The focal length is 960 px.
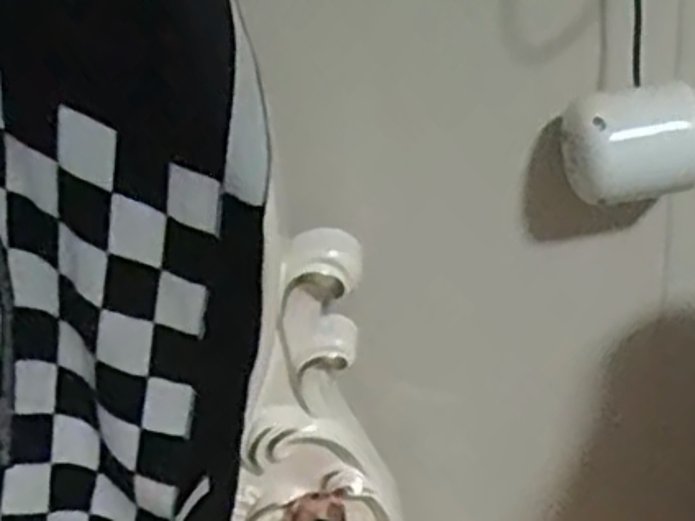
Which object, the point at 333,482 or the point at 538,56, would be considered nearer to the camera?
the point at 538,56

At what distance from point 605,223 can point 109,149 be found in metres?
0.346

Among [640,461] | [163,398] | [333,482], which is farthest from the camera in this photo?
[640,461]

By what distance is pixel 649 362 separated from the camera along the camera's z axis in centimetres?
74.9

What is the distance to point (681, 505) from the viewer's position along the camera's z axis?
2.561 ft

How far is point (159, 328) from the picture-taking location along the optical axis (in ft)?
1.927

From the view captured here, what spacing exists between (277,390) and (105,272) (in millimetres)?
159

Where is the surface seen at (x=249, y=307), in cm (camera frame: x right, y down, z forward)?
(-6.0, 2.9, 59.4)

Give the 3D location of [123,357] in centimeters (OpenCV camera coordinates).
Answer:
(-13.7, 6.0, 58.8)

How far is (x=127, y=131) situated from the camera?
1.759ft

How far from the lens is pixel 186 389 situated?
60.8 centimetres

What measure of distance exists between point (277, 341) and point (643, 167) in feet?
0.842

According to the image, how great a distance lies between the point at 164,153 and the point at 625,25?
0.290m

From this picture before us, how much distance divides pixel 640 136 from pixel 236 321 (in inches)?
10.60

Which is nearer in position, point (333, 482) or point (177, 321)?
point (177, 321)

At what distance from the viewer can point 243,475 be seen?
68.9 cm

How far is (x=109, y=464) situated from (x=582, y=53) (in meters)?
0.415

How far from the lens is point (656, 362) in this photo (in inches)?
29.42

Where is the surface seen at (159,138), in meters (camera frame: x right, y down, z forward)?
(-0.106, -0.069, 0.544)

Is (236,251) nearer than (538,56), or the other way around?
(236,251)

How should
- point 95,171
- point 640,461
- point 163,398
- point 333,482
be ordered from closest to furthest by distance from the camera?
point 95,171 < point 163,398 < point 333,482 < point 640,461

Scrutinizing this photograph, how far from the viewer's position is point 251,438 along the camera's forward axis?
26.66 inches

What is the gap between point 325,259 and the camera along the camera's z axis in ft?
2.022
